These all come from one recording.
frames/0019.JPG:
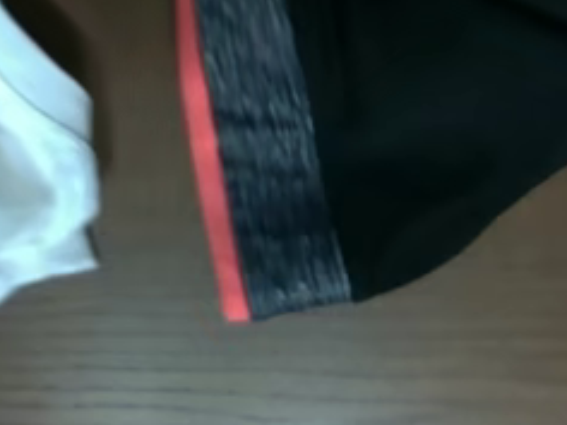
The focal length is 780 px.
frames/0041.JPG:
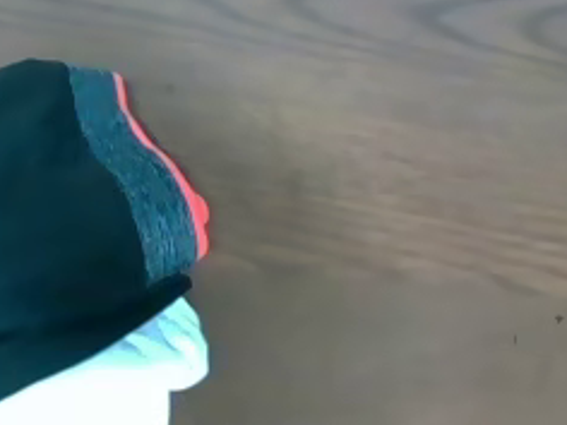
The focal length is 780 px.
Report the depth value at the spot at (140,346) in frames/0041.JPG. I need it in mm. 473 mm
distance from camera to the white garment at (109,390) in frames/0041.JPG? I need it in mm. 462 mm
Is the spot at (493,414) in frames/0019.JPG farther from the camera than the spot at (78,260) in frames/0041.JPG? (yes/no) no
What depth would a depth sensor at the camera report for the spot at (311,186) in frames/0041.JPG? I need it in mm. 598 mm
